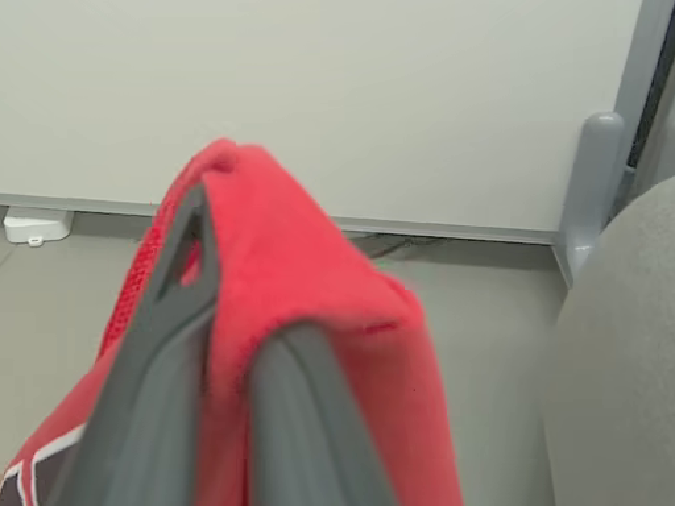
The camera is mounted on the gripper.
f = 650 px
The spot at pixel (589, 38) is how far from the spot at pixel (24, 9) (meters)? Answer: 0.610 m
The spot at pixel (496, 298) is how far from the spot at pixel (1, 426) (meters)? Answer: 0.595 m
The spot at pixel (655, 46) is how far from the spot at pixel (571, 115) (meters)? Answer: 0.102 m
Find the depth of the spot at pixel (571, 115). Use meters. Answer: 0.719 m
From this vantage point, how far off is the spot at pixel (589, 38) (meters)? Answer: 0.661 m
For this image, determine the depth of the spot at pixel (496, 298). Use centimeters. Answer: 84.9 cm
